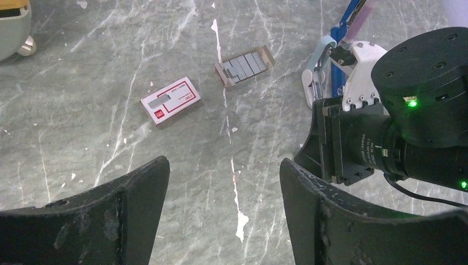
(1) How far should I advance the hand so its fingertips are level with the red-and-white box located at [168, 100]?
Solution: about 0.144m
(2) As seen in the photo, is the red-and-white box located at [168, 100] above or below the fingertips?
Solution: above
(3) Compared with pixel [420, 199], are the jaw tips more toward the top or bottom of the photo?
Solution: top
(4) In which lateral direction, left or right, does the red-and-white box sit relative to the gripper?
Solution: left
